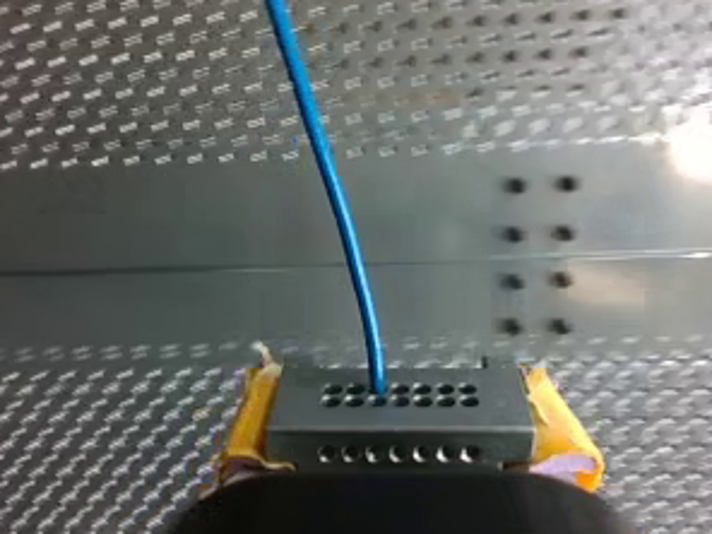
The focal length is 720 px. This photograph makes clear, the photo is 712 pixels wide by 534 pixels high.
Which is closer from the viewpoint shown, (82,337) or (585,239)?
(585,239)

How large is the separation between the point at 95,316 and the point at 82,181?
0.290 feet

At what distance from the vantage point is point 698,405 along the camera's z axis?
0.459m

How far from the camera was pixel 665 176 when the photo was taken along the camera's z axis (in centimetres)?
42.9

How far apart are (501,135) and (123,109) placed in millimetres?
231

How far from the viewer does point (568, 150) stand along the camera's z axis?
17.00 inches

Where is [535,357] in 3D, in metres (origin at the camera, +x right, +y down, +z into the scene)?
(0.116, 0.058, 0.463)

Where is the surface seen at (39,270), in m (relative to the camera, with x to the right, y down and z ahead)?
(-0.206, 0.003, 0.484)

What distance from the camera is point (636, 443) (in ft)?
1.538

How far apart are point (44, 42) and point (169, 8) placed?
0.080 metres

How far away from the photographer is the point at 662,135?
0.424 m

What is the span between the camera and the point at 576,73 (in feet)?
1.384

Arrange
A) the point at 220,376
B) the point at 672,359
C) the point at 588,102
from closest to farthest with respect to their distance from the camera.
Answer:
the point at 588,102 → the point at 672,359 → the point at 220,376

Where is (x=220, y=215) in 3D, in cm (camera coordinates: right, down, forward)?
(-8.6, -3.3, 46.3)

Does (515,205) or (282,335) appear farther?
(282,335)

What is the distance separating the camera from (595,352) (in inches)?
18.03

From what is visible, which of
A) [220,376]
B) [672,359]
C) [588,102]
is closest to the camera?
[588,102]

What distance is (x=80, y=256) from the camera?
0.479 meters

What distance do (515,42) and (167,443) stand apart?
0.346 metres

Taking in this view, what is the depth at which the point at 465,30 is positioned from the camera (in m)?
0.423

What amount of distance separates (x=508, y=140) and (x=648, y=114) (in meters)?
0.082

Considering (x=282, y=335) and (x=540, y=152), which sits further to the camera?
(x=282, y=335)

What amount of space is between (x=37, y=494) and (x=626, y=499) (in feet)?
1.346
